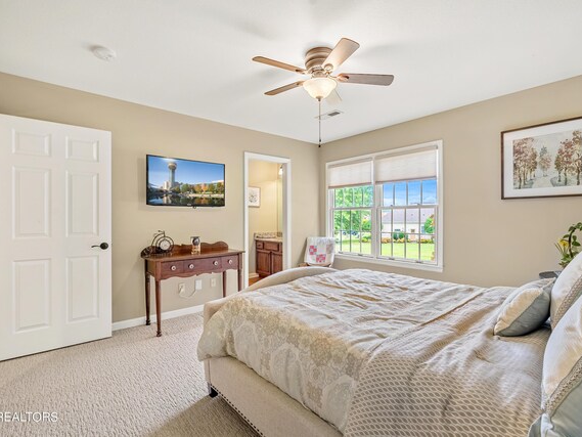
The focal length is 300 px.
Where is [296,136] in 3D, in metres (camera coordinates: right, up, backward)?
(0.09, 1.34, -4.85)

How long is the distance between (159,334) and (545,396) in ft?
10.6

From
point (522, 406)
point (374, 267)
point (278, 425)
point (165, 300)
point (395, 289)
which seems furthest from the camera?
point (374, 267)

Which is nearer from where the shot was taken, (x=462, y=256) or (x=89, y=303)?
(x=89, y=303)

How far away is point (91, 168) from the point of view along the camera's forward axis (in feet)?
9.84

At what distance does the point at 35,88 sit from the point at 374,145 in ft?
13.4

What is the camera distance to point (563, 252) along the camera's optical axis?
8.65 ft

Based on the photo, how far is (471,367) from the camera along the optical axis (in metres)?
0.99

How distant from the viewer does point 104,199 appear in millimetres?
3070

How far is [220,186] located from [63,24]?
228 cm

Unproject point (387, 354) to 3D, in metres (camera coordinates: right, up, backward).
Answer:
(0.36, -0.51, -1.10)

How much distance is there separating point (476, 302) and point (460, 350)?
77cm

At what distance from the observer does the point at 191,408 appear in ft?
6.39

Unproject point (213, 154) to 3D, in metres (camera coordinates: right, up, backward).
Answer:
(-1.06, 0.88, -4.06)

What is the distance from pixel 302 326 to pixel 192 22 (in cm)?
209

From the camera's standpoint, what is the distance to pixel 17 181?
264cm

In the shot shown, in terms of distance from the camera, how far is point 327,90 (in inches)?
94.4

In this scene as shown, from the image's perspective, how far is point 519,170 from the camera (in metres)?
3.11

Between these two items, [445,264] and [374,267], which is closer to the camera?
[445,264]

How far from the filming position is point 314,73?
2.34m

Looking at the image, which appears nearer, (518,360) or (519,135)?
(518,360)

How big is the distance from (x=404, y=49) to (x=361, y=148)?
238 cm

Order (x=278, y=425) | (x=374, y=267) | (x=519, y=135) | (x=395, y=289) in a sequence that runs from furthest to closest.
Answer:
1. (x=374, y=267)
2. (x=519, y=135)
3. (x=395, y=289)
4. (x=278, y=425)
